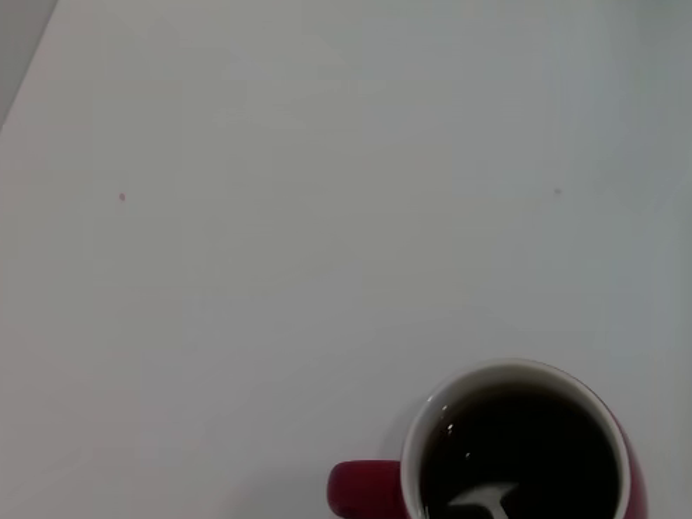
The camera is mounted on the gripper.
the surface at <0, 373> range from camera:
0.487 m
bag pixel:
Not in the image
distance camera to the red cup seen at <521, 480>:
0.365 m
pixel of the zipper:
No zipper in view
